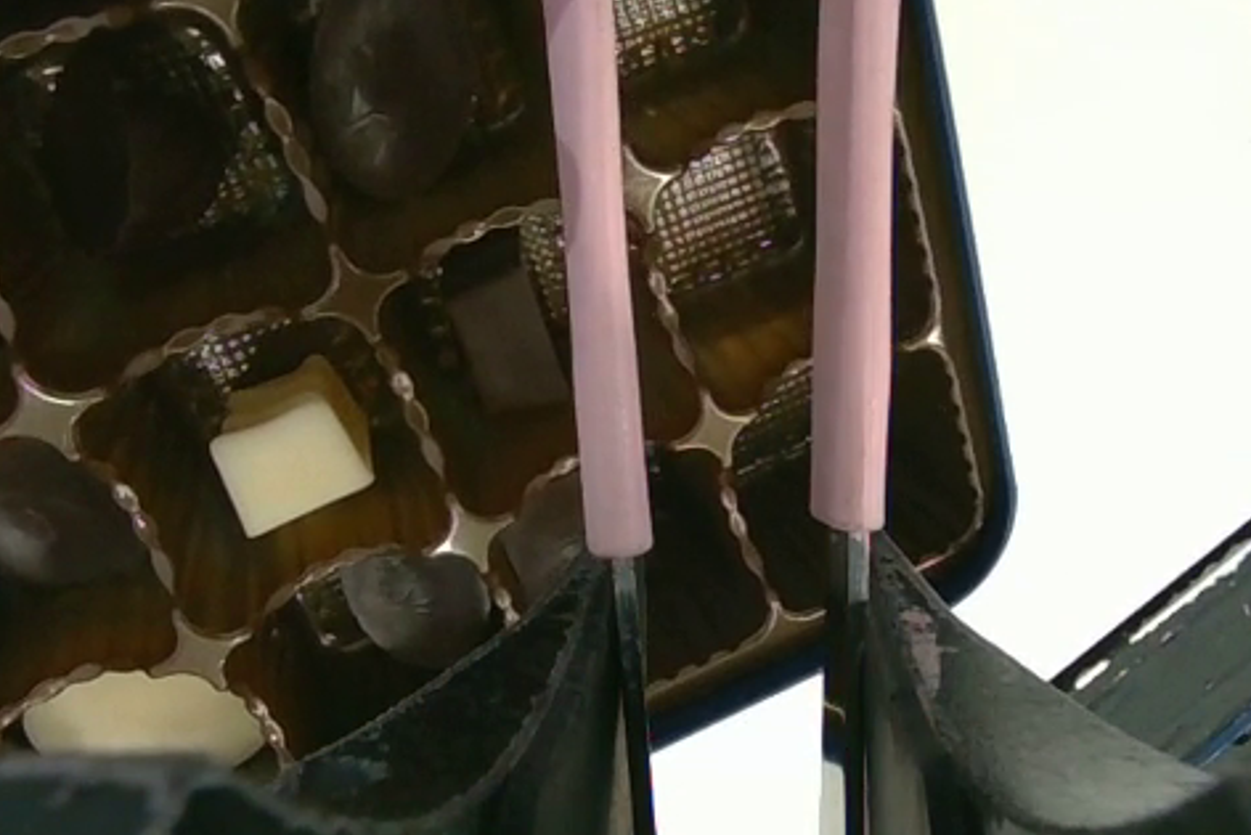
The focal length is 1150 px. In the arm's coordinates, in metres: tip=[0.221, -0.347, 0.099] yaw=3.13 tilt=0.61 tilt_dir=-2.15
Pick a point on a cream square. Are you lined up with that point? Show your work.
Cream square: pixel (290, 451)
Going straight down, the gripper lands at: (649, 424)
Gap right in the image ≈ -0.055 m
Gap up in the image ≈ 0.000 m
Image right, in the arm's axes = (cos(yaw), sin(yaw)) = (cos(3.13), sin(3.13)) = (-1.000, 0.012)
Image up, in the arm's axes = (-sin(yaw), cos(yaw)) = (-0.012, -1.000)
Move = gap right · image right + gap up · image up = -0.055 · (-1.000, 0.012) + 0.000 · (-0.012, -1.000) = (0.055, -0.001) m
New position = tip + move = (0.221, -0.347) + (0.055, -0.001) = (0.276, -0.348) m
Length of the move = √(0.055² + (-0.001)²) = 0.055 m
Lined up (within 0.02 m)? 0.055 ≥ 0.02, so no
